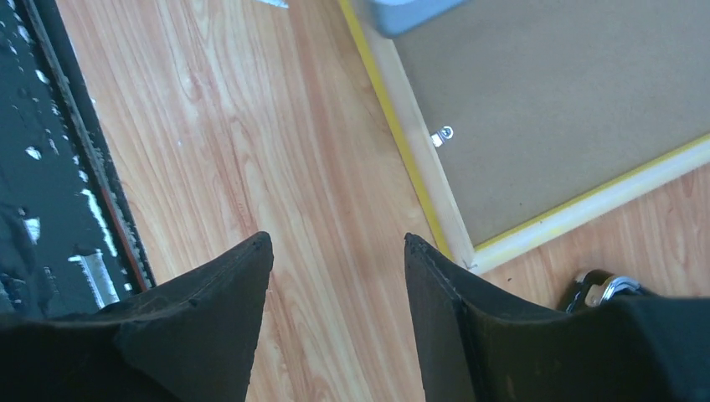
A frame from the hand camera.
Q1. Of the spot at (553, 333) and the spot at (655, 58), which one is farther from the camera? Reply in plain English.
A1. The spot at (655, 58) is further.

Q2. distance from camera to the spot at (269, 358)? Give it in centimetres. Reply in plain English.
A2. 23.2 cm, roughly.

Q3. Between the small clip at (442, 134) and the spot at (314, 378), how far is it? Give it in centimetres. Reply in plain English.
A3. The distance is about 18.2 cm.

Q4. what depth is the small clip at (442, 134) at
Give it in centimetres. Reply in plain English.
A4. Close to 23.3 cm.

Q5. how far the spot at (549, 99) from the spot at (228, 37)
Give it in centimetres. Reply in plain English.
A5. Roughly 21.0 cm in a straight line.

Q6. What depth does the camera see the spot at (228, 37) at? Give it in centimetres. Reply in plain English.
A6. Roughly 21.3 cm from the viewpoint.

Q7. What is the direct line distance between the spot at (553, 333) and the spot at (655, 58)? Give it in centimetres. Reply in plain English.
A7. Straight line: 29.8 cm.

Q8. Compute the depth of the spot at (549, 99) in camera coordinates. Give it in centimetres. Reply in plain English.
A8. Looks like 23.9 cm.

